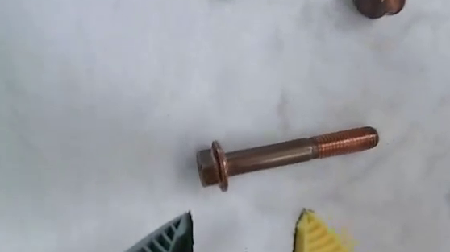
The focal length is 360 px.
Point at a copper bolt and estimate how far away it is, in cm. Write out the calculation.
Position in the image: (285, 154)
Endpoints: (198, 168), (351, 153)
Size in the image = √((351 − 198)² + (168 − 153)²) = 154 px
Physical size ≈ 6.6 cm
Distance from the camera = focal length × physical size ÷ size in the image = 360 × 6.6 ÷ 154 = 15.4 cm
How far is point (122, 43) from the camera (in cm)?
14.8
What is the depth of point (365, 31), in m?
0.154
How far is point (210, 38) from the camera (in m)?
0.151
